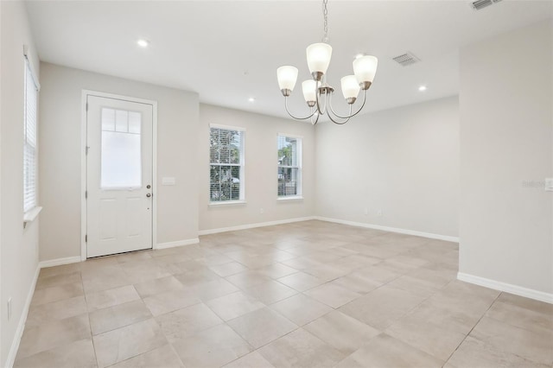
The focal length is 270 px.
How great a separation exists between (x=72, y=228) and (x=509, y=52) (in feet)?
19.1

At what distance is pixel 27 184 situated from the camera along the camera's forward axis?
2793 mm

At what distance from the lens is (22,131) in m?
2.30

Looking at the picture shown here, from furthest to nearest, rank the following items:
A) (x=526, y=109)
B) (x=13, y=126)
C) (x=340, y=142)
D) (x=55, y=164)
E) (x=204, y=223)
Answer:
(x=340, y=142)
(x=204, y=223)
(x=55, y=164)
(x=526, y=109)
(x=13, y=126)

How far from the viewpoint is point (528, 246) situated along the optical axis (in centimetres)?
277

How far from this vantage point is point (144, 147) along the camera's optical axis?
175 inches

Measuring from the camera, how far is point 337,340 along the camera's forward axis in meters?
2.03

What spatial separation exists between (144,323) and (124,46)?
119 inches

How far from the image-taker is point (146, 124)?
445 cm

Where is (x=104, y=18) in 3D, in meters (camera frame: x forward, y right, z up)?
(2.67, -1.70, 1.63)

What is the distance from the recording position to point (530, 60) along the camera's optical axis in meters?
2.76

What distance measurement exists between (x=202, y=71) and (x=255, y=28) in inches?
56.3

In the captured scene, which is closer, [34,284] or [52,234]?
[34,284]

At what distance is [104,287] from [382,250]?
4006 millimetres

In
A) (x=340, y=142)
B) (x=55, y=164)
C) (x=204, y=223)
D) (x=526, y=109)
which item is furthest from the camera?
(x=340, y=142)

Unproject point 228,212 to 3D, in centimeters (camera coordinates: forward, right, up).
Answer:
(612, -108, -63)

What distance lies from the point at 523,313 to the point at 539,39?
2.65 metres

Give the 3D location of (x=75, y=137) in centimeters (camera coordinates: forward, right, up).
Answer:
(386, -286, 66)

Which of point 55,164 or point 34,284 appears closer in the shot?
point 34,284

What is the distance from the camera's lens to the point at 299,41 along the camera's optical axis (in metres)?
3.07

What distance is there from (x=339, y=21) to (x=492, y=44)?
5.87ft

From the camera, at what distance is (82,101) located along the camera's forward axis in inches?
154
